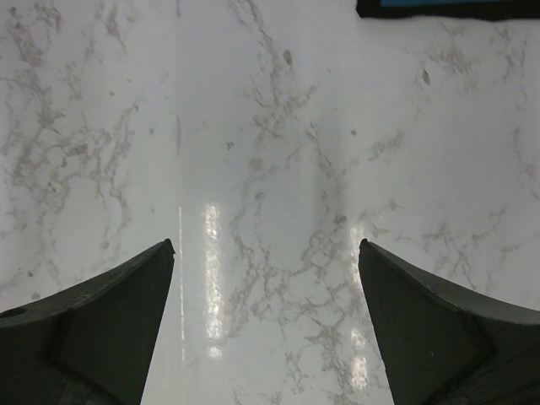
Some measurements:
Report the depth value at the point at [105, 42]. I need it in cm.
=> Approx. 34.2 cm
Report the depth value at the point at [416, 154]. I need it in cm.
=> Approx. 30.1 cm
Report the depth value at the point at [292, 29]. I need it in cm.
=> Approx. 31.4 cm
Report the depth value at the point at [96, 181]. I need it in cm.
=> Approx. 34.7 cm
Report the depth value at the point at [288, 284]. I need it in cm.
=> Approx. 32.1 cm
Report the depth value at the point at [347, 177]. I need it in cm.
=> Approx. 31.0 cm
